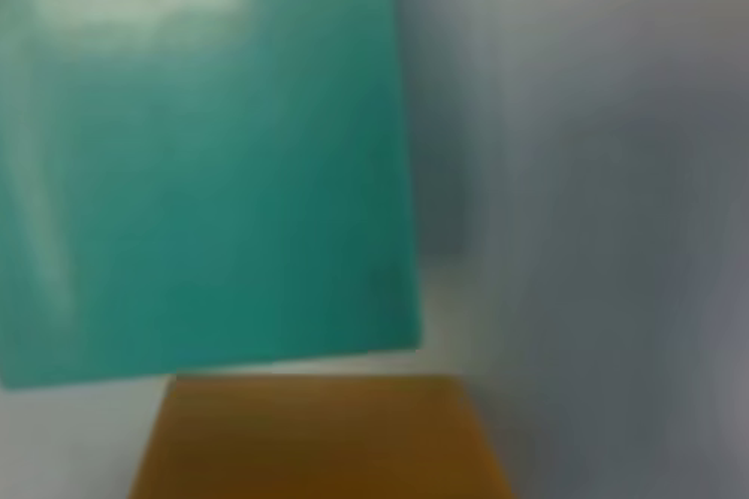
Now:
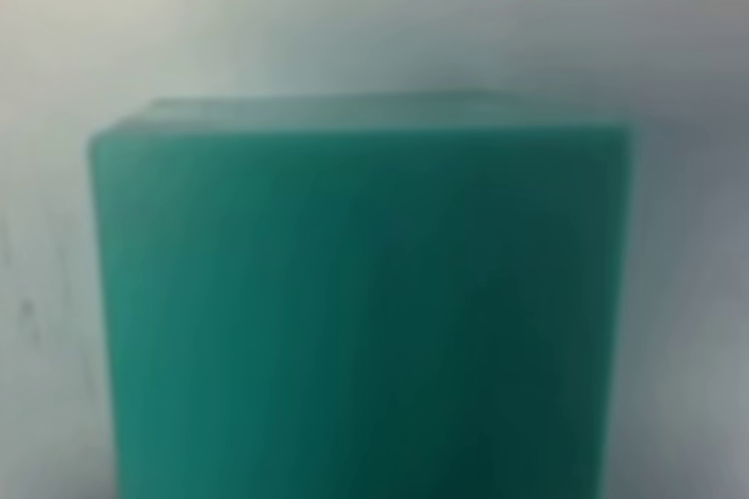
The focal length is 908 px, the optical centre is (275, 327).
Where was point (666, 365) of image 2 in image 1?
[584, 226]
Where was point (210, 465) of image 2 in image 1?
[67, 289]
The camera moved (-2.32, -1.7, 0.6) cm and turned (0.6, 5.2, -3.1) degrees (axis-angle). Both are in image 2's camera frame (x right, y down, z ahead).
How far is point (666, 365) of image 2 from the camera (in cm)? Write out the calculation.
Match in image 1: (584, 226)
Lens distortion: small
With the camera's turn undone = (584, 226) rotated by (-0.6, -5.2, 3.1) degrees = (499, 252)
Parallax in x = 499 - 666 = -167 px
Pixels from centre = 499 - 275 = 224 px
Depth = (focal length × move right - pixels from centre × move ahead) / parallax = (908 × (-2.32) - 224 × 0.6) / (-167) = (-2106.56 - 134.4) / (-167) = -2240.96 / (-167) = 13.4 cm
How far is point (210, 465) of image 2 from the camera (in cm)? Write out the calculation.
Match in image 1: (67, 289)
Lens distortion: small
With the camera's turn undone = (67, 289) rotated by (-0.6, -5.2, 3.1) degrees = (-19, 284)
Parallax in x = -19 - 210 = -229 px
Pixels from centre = -19 - 275 = -294 px
Depth = (focal length × move right - pixels from centre × move ahead) / parallax = (908 × (-2.32) - (-294) × 0.6) / (-229) = (-2106.56 - (-176.4)) / (-229) = -1930.16 / (-229) = 8.4 cm
